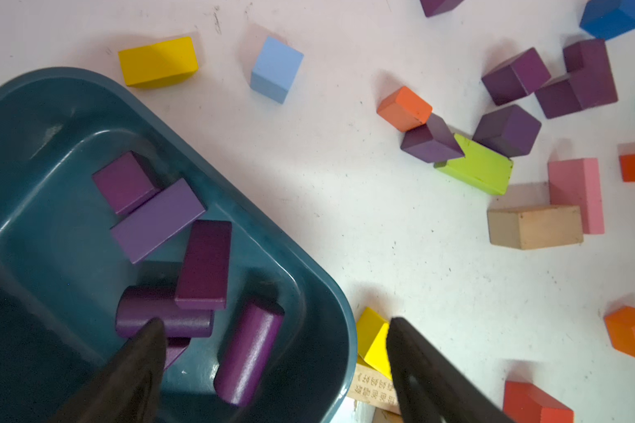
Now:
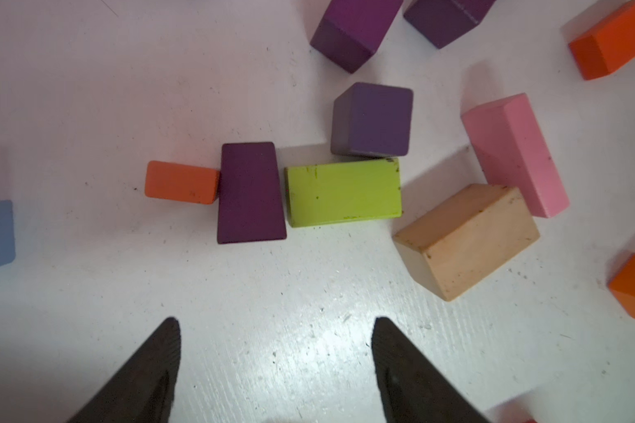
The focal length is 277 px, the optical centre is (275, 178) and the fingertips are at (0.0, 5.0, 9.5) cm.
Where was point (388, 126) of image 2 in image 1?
[523, 135]
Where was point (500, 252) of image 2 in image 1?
[559, 237]
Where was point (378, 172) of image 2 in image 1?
[501, 162]
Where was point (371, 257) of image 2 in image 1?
[471, 215]
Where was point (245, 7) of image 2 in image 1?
[455, 42]
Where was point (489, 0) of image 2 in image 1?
[592, 101]
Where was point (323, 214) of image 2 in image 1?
[463, 167]
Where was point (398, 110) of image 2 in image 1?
[531, 130]
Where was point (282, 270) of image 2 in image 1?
[419, 194]
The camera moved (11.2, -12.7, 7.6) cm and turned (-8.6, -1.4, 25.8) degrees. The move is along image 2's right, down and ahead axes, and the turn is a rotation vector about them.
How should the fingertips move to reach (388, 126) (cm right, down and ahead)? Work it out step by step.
In image 1: (523, 135)
Lens distortion: small
With the camera's turn undone = (523, 135) rotated by (8.6, 1.4, -25.8) degrees = (495, -26)
Disparity in y = -26 − 126 = -152 px
Pixels from centre = -26 − 178 = -204 px
Depth = (focal length × move down − pixels from centre × move ahead) ÷ disparity = (277 × (-12.7) − (-204) × 7.6) ÷ (-152) = (-3517.9 − (-1550.4)) ÷ (-152) = -1967.5 ÷ (-152) = 12.9 cm
Right of the camera ≈ 5.3 cm
Down from the camera ≈ -2.2 cm
Offset = (right, down, depth) − fingertips = (5.3, -2.2, 12.9) − (0.0, 5.0, 9.5) = (5.3, -7.2, 3.4) cm
Between the fingers? no
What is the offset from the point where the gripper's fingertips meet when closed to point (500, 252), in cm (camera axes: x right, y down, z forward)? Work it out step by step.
In image 1: (559, 237)
Lens distortion: small
With the camera's turn undone = (559, 237) rotated by (8.6, 1.4, -25.8) degrees = (565, 62)
Disparity in y = 62 − 252 = -190 px
Pixels from centre = 62 − 178 = -116 px
Depth = (focal length × move down − pixels from centre × move ahead) ÷ disparity = (277 × (-12.7) − (-116) × 7.6) ÷ (-190) = (-3517.9 − (-881.6)) ÷ (-190) = -2636.3 ÷ (-190) = 13.9 cm
Right of the camera ≈ 11.3 cm
Down from the camera ≈ 3.5 cm
Offset = (right, down, depth) − fingertips = (11.3, 3.5, 13.9) − (0.0, 5.0, 9.5) = (11.3, -1.5, 4.4) cm
Between the fingers? no
